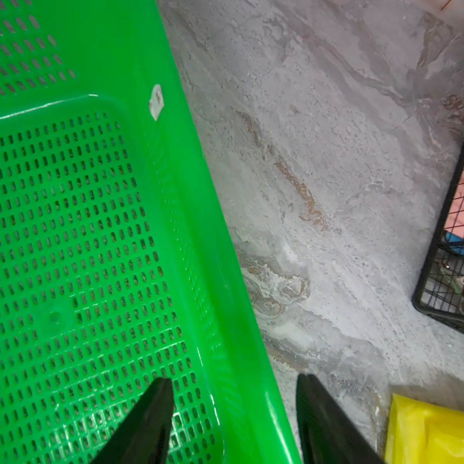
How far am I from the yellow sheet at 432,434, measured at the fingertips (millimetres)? 214
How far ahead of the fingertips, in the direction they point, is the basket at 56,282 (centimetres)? 9.6
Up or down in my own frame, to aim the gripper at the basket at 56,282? down
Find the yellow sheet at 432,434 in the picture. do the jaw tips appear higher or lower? higher
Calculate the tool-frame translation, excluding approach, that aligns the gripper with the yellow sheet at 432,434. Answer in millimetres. 158 right and 135 down
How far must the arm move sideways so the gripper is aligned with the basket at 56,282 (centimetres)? 13.2 left
